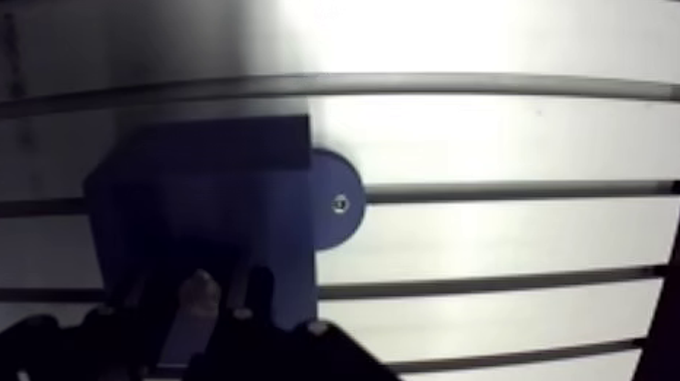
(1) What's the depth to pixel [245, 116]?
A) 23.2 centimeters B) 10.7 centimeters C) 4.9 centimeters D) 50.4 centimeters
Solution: A
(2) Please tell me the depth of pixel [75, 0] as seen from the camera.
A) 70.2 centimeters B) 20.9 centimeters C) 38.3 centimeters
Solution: B
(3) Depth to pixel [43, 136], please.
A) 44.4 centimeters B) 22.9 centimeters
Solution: B
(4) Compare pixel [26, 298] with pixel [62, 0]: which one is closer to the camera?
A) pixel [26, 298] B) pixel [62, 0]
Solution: B
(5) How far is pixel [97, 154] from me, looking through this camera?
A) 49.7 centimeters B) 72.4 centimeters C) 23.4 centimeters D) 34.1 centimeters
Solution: C
